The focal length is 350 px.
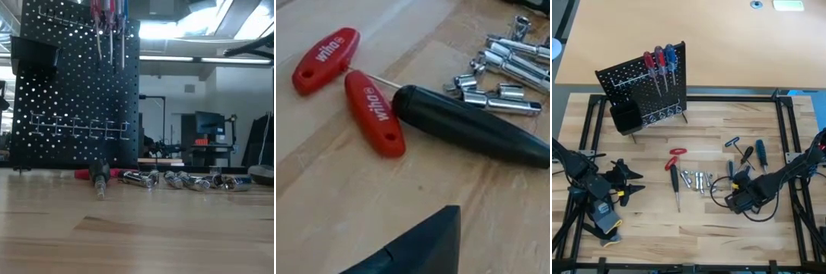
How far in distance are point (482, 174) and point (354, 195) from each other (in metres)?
0.084

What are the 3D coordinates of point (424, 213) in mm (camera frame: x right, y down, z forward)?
(7, 47, 217)

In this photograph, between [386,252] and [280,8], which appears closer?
[386,252]

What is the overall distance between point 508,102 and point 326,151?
0.464 ft

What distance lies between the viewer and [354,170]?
0.234 meters

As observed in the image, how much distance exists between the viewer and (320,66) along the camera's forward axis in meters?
0.273

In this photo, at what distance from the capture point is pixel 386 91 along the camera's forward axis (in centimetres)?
28.5

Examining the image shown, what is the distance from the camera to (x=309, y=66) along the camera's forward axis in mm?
272

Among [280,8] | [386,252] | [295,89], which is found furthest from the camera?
[280,8]

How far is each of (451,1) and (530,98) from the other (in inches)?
6.21

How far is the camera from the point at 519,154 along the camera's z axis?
23.8 centimetres

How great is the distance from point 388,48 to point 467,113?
0.115 meters

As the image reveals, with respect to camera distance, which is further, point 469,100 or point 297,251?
point 469,100

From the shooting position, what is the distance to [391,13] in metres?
0.361

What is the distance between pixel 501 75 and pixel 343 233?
0.199m

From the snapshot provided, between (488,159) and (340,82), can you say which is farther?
(340,82)

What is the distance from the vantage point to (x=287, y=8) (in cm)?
34.1

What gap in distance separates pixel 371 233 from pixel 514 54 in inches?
8.54

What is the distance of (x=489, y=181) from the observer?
238 mm

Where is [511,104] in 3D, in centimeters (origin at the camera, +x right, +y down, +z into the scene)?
(8.0, -2.6, 28.0)

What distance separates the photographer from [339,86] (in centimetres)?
28.2

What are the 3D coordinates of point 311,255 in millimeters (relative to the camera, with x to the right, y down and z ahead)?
(-52, 62, 195)

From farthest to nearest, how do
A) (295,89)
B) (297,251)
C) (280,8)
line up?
(280,8), (295,89), (297,251)
